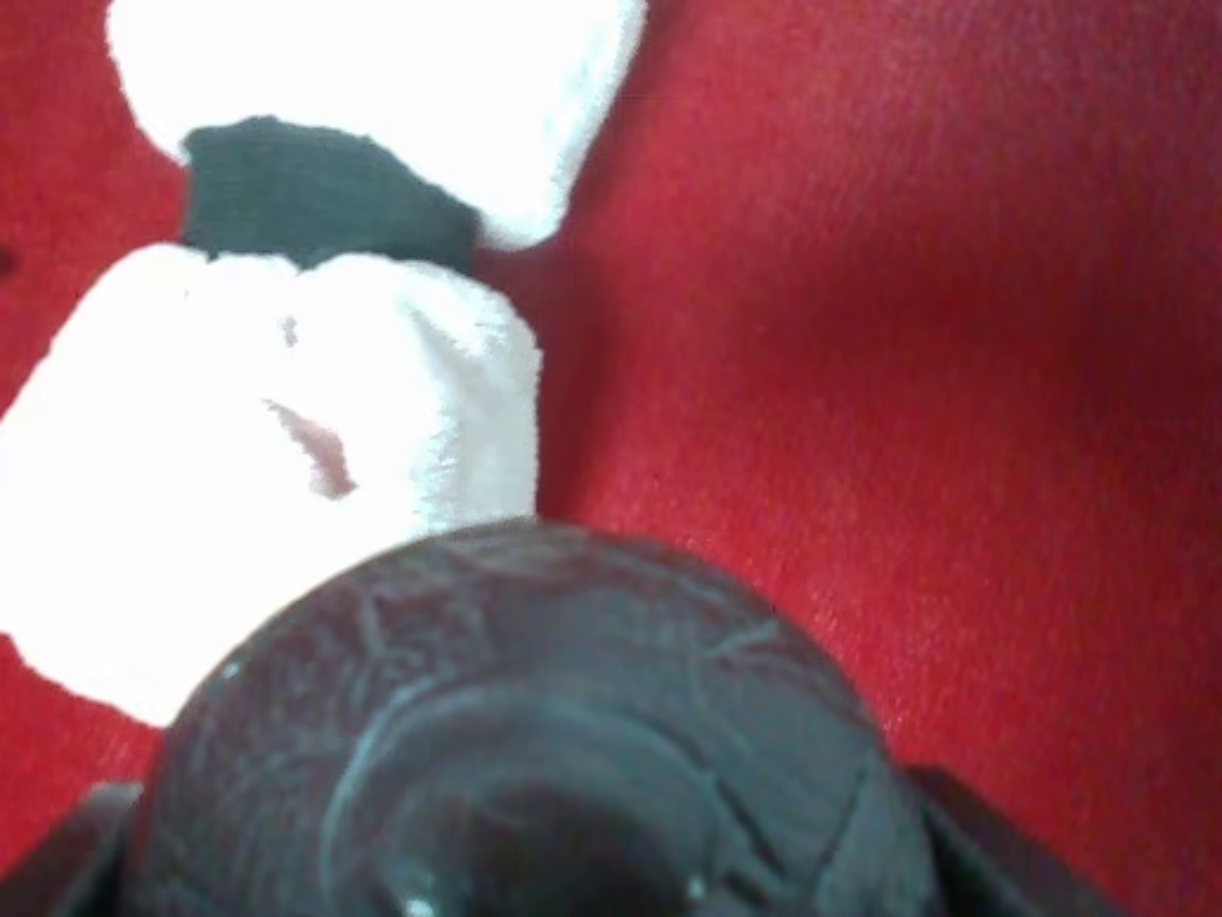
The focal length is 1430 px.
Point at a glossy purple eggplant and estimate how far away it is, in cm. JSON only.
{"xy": [525, 804], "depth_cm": 8.3}
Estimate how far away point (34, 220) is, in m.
0.340
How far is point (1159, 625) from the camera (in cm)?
33.5
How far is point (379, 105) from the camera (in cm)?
26.5
